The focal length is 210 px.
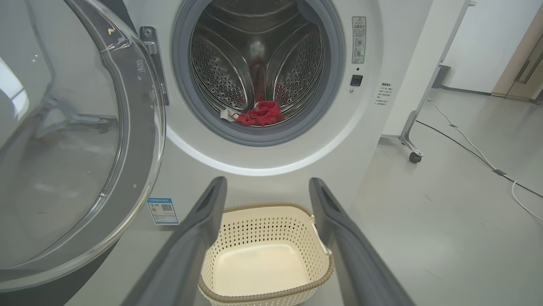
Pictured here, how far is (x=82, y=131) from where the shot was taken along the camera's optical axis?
23.4 centimetres

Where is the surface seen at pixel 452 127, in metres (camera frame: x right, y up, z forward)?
(1.366, 0.289, 1.508)

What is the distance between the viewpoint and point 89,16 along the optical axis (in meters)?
0.206

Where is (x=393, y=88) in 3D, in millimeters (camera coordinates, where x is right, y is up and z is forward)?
(242, 152, 401)

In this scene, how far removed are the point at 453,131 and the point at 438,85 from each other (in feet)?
4.570

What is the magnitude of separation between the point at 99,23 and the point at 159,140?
142 mm

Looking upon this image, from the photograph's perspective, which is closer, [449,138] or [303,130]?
[303,130]

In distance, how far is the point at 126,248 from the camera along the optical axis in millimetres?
545

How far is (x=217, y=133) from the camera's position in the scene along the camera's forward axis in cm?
44.8

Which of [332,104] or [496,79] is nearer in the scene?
[332,104]

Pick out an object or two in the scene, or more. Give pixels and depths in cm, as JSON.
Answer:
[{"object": "clothes", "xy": [260, 115], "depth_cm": 51.7}]

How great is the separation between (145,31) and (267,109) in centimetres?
28.1

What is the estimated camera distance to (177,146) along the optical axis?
0.438 m

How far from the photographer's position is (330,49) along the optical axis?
0.367m

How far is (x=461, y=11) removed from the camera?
2.536ft

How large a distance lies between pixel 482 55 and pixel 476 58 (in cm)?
6.8

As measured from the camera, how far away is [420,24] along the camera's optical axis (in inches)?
13.26

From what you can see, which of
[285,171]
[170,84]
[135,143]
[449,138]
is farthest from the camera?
[449,138]
